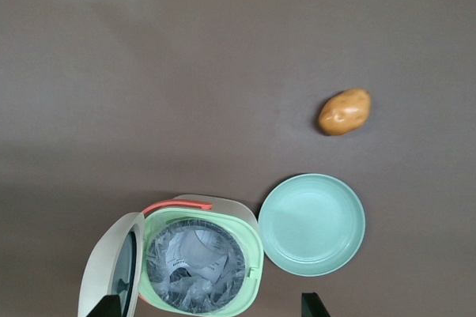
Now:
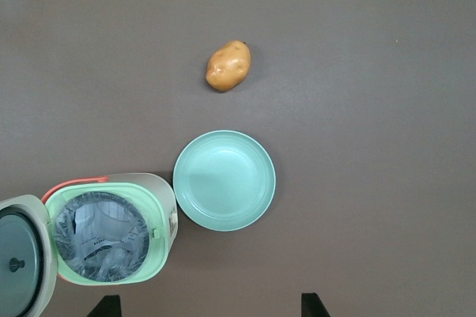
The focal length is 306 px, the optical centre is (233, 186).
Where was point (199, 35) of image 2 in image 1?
[319, 75]
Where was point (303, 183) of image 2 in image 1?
[388, 244]
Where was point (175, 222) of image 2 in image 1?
hidden
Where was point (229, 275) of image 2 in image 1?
out of view
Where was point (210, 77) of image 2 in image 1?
[326, 120]
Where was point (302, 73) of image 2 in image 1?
[415, 133]
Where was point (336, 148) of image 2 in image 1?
[432, 215]
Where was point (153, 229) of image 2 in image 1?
[250, 269]
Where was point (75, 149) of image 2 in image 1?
[166, 161]
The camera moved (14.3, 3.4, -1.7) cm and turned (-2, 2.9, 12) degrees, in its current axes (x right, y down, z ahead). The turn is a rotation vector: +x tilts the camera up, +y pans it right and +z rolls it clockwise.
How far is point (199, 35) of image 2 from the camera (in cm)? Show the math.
In image 1: (319, 75)
Lens distortion: small
Without the rotation = (319, 75) rotated by (2, -2.9, -12) degrees = (278, 50)
Parallax in x = 278 - 199 = 79 px
Pixels from centre = 278 - 233 = 45 px
Depth = (focal length × move right - pixels from centre × move ahead) / parallax = (306 × 14.3 - 45 × (-1.7)) / 79 = (4375.8 - (-76.5)) / 79 = 4452.3 / 79 = 56.4 cm
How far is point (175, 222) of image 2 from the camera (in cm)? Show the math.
In image 1: hidden, so can't triangulate
Estimated depth ≈ 55.5 cm
